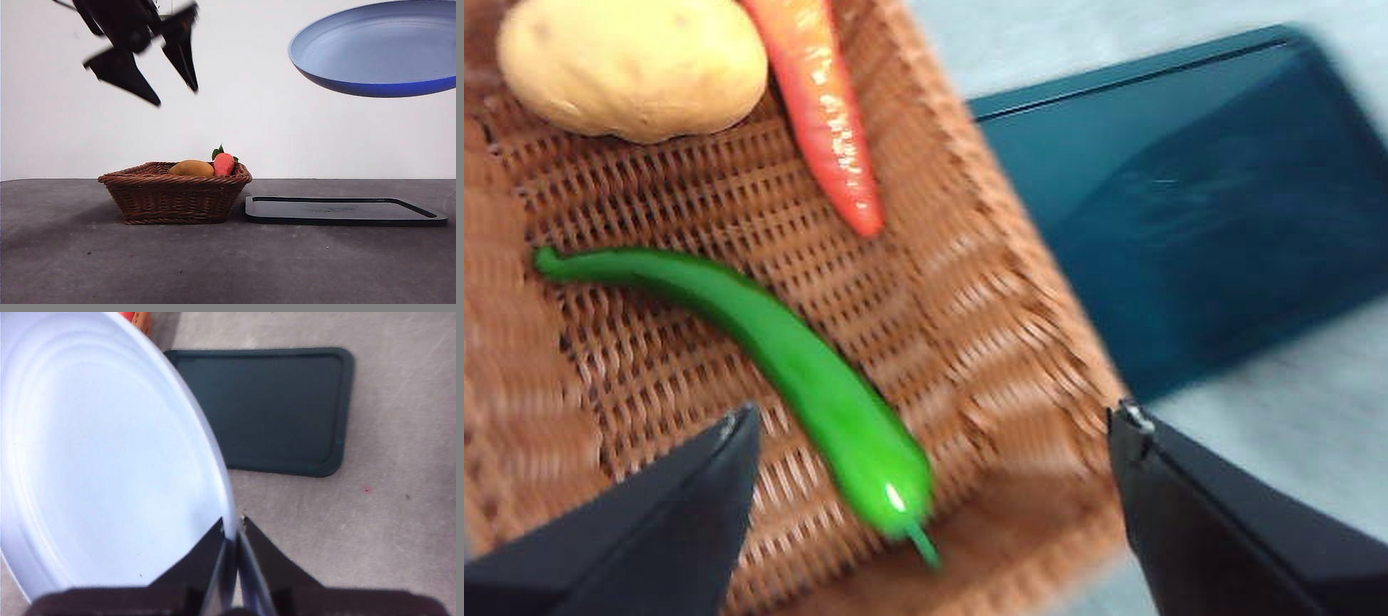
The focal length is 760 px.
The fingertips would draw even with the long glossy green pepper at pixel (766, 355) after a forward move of 12.5 centimetres.
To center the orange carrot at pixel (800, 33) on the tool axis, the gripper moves 5.4 centimetres to the left and 5.6 centimetres up.
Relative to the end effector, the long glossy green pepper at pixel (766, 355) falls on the left.
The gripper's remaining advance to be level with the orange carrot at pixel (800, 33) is 20.2 centimetres.
